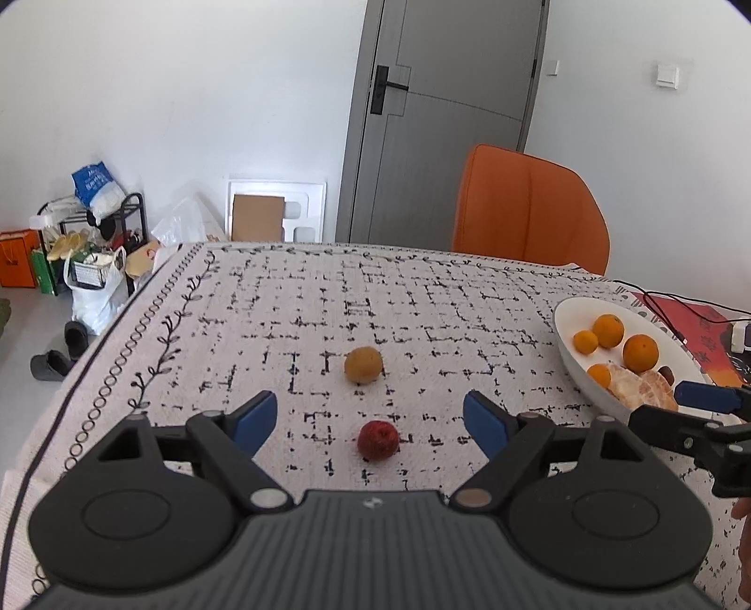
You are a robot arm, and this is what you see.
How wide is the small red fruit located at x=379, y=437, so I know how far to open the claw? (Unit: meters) 0.023 meters
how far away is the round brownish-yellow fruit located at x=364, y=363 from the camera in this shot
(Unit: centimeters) 23.7 centimeters
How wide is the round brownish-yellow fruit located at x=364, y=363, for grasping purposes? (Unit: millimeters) 27 millimeters
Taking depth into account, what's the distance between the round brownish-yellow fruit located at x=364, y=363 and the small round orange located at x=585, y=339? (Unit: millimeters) 227 millimeters
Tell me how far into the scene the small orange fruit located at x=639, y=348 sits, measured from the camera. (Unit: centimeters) 27.9 centimeters
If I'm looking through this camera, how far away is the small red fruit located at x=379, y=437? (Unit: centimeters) 18.6 centimeters
